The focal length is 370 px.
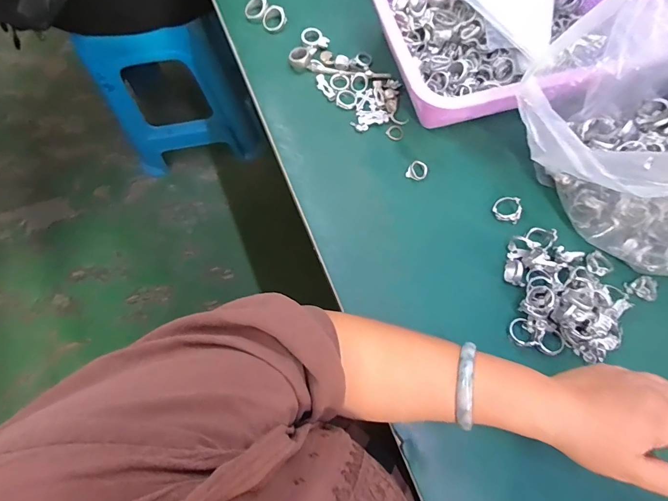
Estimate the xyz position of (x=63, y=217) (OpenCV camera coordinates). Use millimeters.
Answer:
(-866, -106, 1154)

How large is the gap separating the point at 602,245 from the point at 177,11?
0.898m

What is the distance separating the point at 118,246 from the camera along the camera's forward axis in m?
1.119

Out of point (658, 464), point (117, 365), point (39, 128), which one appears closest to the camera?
point (117, 365)

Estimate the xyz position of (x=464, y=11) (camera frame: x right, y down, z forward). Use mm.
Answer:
(157, -289, 453)

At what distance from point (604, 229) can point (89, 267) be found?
125.0cm

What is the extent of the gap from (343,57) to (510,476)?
1.601ft

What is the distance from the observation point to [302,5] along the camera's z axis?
475 mm

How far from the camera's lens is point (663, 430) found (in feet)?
0.797

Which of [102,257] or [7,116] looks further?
[7,116]

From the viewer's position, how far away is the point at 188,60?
86.4cm

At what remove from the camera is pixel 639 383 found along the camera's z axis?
0.261 m

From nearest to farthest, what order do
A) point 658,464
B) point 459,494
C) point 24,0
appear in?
1. point 658,464
2. point 459,494
3. point 24,0

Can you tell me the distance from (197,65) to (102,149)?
560 millimetres

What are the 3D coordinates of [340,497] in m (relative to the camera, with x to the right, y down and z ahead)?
(0.004, 0.140, 0.205)

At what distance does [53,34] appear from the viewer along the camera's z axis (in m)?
1.322

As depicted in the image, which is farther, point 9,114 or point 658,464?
point 9,114

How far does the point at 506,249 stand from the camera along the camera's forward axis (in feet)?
1.280

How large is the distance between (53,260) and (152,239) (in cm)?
29.6

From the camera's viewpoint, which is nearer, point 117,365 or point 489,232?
point 117,365

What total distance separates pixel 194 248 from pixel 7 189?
0.632 metres

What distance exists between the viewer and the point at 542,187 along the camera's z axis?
16.12 inches

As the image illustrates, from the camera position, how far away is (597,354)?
34.0 centimetres
